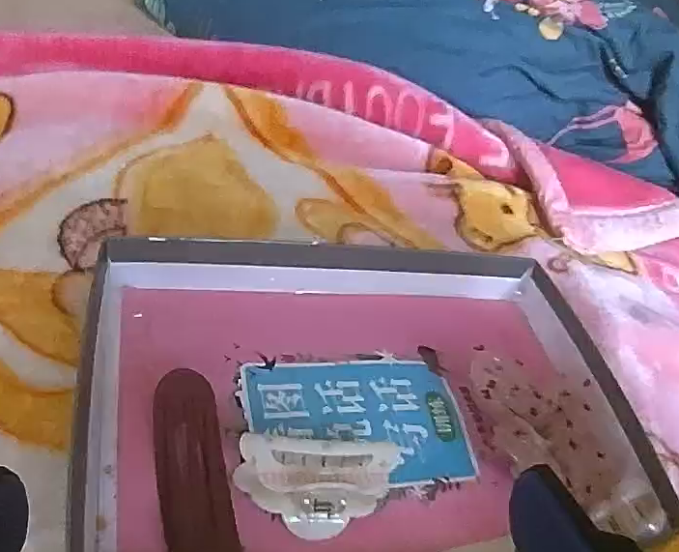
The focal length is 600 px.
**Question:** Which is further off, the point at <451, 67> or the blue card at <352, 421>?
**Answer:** the point at <451, 67>

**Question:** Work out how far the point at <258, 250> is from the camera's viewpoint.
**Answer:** 36.5 cm

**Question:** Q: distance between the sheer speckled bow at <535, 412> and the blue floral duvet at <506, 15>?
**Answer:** 44.1 cm

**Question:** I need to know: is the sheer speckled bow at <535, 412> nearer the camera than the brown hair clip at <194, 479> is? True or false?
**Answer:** false

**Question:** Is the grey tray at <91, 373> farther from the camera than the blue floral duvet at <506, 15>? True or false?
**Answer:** false

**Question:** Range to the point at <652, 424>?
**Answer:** 36.5 cm

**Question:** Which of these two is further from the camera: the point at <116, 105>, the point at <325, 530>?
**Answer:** the point at <116, 105>

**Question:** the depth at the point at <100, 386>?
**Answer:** 28.5 cm

